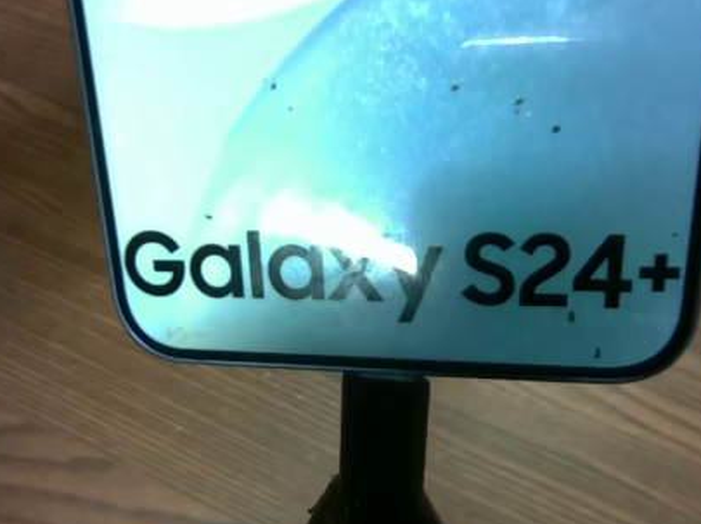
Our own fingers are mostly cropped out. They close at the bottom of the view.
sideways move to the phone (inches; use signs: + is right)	0.1
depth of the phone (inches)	2.5
